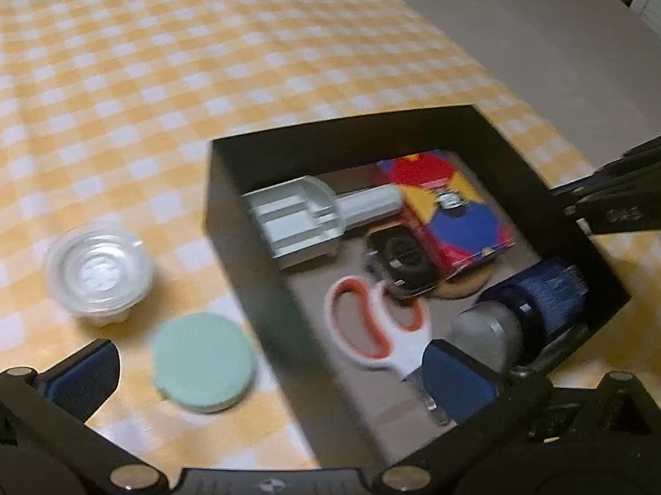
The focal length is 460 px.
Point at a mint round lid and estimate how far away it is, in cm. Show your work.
Location: (204, 362)
Endpoints: (153, 366), (258, 359)
Apparent span = √((258 − 153)² + (366 − 359)²) = 105 px
Actual span ≈ 5.1 cm
Depth = focal length × actual span ÷ apparent span = 460 × 5.1 ÷ 105 = 22.3 cm
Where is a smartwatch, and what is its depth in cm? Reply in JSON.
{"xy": [400, 261], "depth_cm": 26.2}
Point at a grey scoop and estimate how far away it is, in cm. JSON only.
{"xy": [303, 217], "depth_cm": 27.2}
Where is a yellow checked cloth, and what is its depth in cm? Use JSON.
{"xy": [87, 83], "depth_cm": 35.3}
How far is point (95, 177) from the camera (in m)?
0.29
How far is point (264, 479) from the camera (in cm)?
6.1
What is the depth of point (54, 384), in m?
0.10
